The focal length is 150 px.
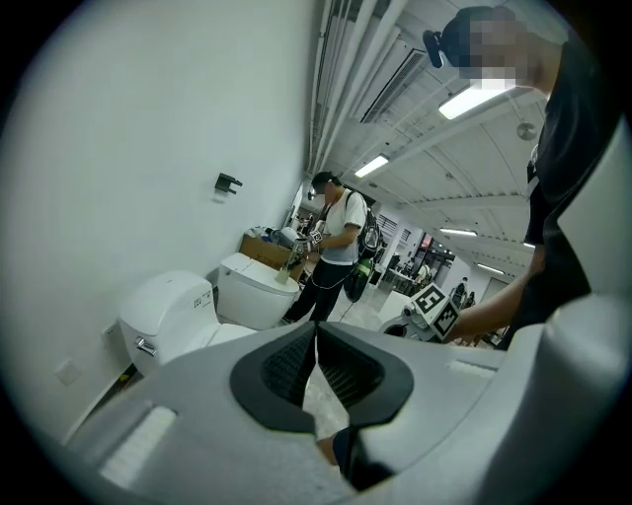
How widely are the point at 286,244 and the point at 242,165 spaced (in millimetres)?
1096

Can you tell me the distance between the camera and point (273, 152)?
56.16 inches

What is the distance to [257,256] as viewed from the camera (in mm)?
1749

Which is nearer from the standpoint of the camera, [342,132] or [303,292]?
[303,292]

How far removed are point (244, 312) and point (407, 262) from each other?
15.608 ft

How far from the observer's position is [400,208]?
13.514ft

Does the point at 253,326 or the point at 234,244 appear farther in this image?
the point at 234,244

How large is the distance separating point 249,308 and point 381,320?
7.660ft

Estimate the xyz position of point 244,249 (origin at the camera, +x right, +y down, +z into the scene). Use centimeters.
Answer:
(-85.5, -0.2, 172.7)

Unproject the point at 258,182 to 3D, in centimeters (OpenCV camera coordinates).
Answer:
(-59.1, -70.0, 144.3)

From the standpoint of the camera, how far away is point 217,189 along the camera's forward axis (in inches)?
32.54

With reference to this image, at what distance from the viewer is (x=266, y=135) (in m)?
1.08

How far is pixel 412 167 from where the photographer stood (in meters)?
2.39

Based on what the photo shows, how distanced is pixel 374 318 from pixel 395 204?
339.2 centimetres

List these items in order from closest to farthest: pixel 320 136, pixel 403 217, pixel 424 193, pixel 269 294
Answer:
pixel 269 294
pixel 320 136
pixel 424 193
pixel 403 217

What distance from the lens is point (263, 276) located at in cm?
120.4

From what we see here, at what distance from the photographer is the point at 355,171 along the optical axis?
11.285 ft
